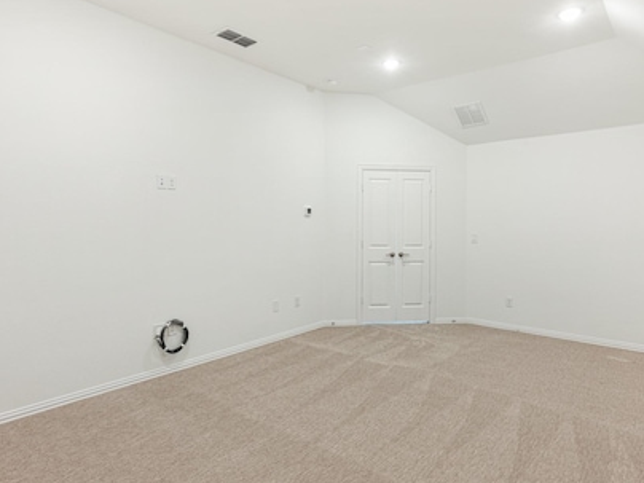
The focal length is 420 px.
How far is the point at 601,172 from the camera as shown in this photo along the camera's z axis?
461 cm

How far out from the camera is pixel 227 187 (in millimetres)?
4343

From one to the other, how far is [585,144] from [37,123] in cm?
540

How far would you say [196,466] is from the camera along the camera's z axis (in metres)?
2.42

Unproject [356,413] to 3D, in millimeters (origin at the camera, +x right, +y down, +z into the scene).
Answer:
(253, 1216, 3018)

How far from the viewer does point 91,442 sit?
271 centimetres

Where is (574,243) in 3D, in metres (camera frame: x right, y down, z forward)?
(3.03, 0.01, 4.85)

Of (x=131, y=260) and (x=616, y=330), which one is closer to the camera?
(x=131, y=260)

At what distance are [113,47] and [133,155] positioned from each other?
881mm

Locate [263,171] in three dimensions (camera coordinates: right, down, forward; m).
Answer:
(-0.65, -0.81, 4.72)

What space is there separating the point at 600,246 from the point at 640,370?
1.44 m

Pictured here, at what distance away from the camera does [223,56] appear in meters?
4.24

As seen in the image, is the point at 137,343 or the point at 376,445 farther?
the point at 137,343

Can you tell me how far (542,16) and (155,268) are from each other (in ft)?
12.6

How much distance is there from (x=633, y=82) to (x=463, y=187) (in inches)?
90.3

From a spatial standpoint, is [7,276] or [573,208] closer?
[7,276]

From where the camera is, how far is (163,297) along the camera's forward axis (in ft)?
12.6

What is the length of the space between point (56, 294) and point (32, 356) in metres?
0.45

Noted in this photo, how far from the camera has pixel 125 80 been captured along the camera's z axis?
11.5ft

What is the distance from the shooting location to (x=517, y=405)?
311 cm

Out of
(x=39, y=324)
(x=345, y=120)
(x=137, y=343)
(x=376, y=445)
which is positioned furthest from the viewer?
(x=345, y=120)

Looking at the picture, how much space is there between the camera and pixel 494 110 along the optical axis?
4812 millimetres

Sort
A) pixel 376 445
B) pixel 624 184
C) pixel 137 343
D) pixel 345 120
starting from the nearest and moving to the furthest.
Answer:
pixel 376 445
pixel 137 343
pixel 624 184
pixel 345 120
